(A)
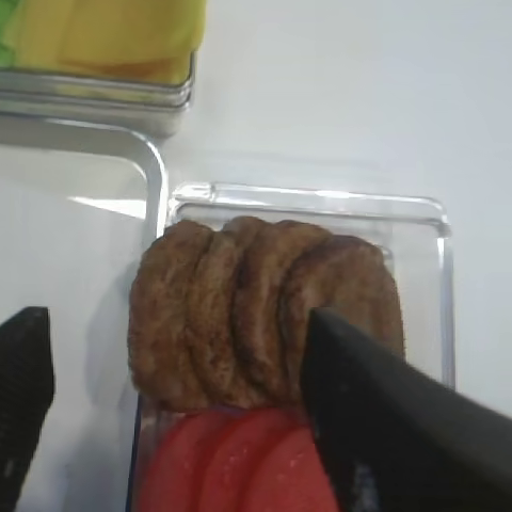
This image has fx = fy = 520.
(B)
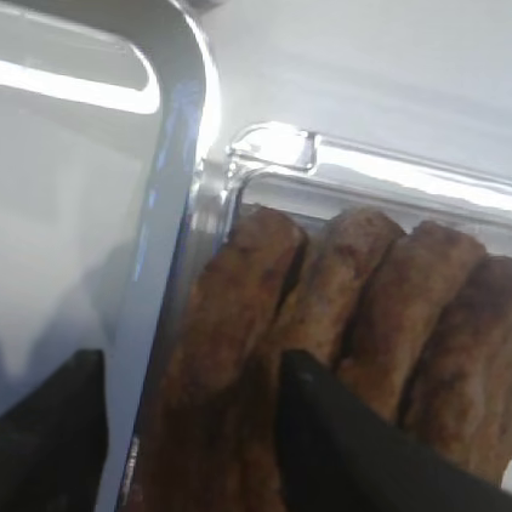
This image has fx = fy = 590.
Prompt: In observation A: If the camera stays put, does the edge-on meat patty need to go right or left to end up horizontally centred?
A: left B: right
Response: B

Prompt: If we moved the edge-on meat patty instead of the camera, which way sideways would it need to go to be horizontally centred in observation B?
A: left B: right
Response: A

